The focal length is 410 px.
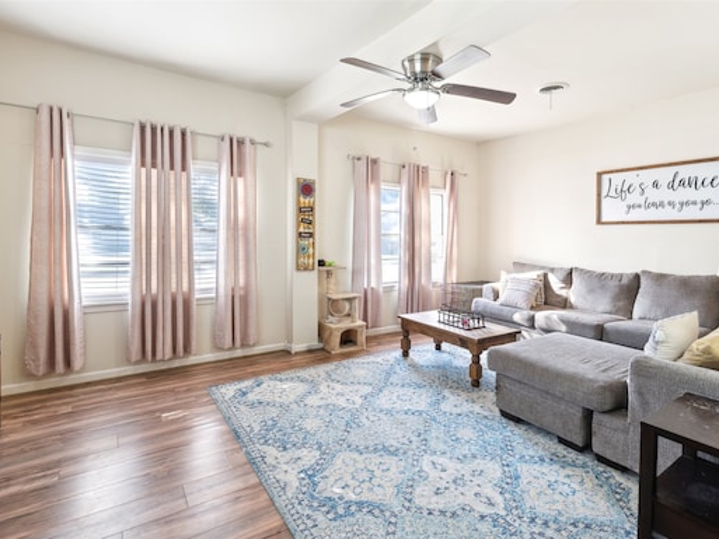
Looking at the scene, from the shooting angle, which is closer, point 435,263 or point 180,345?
point 180,345

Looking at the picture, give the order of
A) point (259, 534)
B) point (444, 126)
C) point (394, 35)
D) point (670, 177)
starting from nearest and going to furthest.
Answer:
point (259, 534)
point (394, 35)
point (670, 177)
point (444, 126)

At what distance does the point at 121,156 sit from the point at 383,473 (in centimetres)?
324

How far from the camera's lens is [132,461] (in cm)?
233

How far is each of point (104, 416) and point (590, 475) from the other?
303 centimetres

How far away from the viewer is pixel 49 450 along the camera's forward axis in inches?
97.0

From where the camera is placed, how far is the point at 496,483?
202cm

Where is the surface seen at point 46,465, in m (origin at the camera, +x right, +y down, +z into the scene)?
(-1.67, 1.05, 2.30)

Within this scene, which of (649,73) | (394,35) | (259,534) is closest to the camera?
(259,534)

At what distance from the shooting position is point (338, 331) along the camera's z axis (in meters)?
4.38

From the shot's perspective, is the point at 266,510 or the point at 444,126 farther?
the point at 444,126

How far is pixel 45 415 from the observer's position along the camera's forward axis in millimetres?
2936

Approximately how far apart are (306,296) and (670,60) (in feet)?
12.5

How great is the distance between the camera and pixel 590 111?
433cm

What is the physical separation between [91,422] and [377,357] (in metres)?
2.35

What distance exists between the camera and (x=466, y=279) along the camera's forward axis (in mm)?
6013

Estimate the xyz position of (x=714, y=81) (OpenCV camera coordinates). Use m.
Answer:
(3.14, -1.66, 3.50)

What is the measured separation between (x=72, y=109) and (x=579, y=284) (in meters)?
5.01

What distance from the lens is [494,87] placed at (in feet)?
12.1

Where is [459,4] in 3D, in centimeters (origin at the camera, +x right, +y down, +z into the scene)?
(56, -148, 229)

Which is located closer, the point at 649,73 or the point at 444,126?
the point at 649,73

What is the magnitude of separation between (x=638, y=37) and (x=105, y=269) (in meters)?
4.41

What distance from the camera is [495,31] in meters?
2.30
